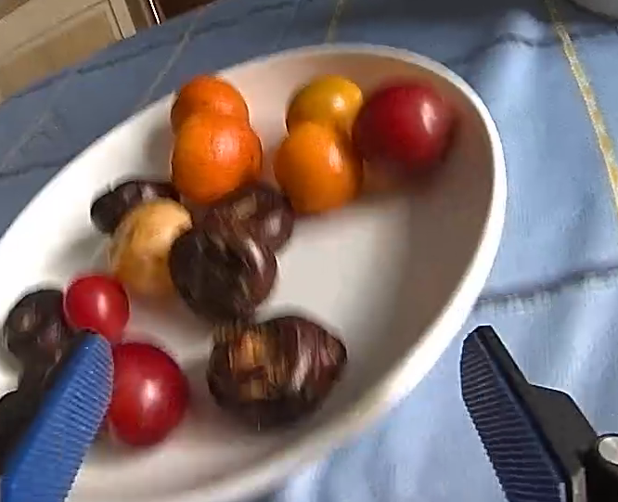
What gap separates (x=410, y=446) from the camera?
0.550ft

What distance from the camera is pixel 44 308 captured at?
23.5cm

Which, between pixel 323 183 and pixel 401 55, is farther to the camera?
pixel 401 55

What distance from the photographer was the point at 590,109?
23.5 cm

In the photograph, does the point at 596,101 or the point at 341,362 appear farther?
the point at 596,101

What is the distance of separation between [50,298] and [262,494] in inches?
5.23

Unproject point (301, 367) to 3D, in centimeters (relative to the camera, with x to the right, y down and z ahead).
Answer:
(-0.2, 3.5, 16.8)

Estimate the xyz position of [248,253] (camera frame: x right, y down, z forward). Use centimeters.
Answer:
(-2.1, 0.1, 20.0)

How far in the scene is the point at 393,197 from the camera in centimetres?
23.6

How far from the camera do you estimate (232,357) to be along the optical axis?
0.575 ft

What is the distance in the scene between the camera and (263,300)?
0.20 meters

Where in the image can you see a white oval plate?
(434, 298)

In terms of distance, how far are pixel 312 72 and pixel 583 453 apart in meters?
0.26

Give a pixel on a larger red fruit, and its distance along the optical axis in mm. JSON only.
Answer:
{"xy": [404, 126], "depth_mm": 208}

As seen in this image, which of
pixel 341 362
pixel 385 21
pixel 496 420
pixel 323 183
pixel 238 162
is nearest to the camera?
pixel 496 420

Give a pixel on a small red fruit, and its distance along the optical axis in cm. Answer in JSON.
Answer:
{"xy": [97, 304], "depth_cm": 22.4}

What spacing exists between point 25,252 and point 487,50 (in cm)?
28.2

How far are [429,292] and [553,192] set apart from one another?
76 mm

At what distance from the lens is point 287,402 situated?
0.17 m

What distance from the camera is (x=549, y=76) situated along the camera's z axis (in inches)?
10.36
